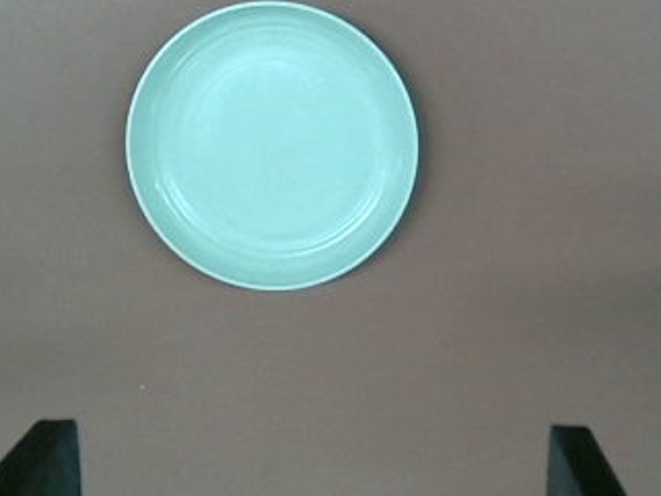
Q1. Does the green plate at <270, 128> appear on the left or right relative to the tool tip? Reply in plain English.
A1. Relative to the end effector, the green plate at <270, 128> falls on the left.

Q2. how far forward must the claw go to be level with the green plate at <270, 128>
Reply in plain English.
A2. The fingertips would draw level with the green plate at <270, 128> after a forward move of 0.401 m.

